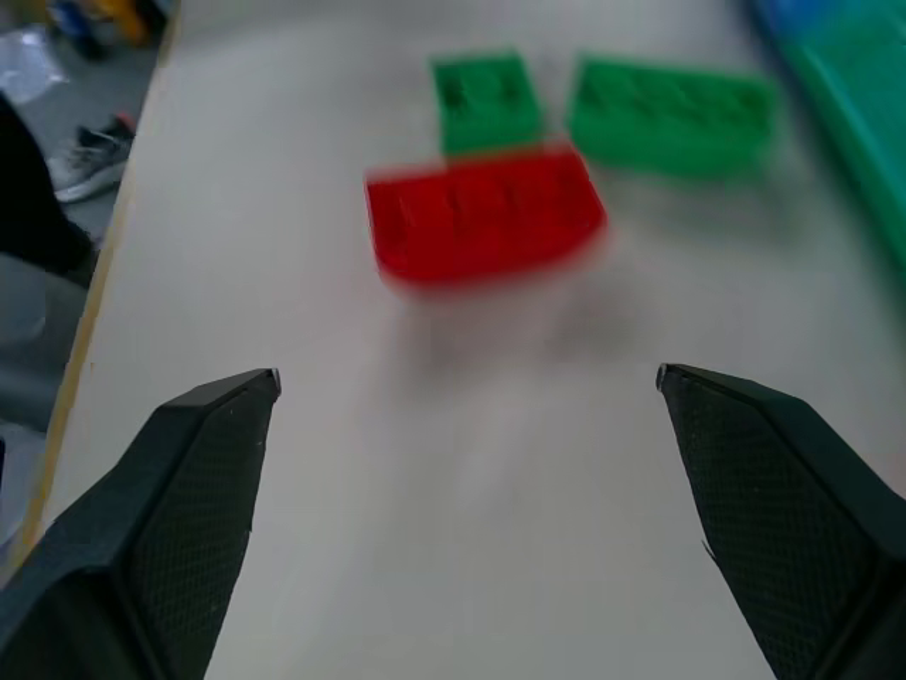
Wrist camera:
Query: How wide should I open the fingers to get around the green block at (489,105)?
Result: Looks like 30 millimeters.
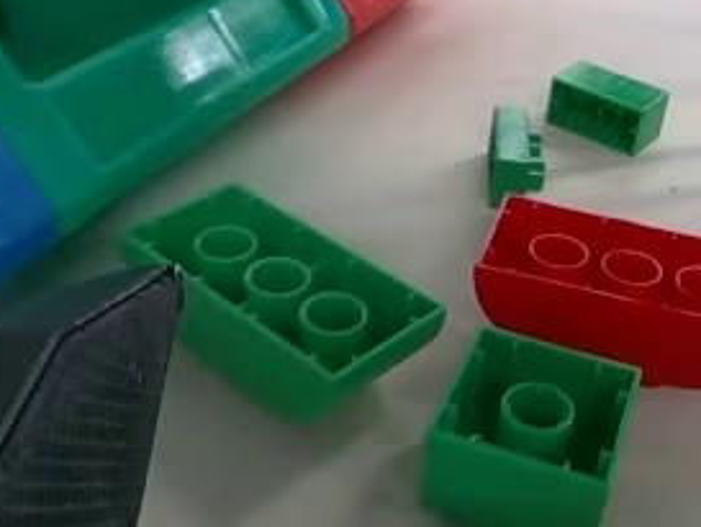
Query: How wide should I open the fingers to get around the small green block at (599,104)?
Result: Looks like 19 millimeters.
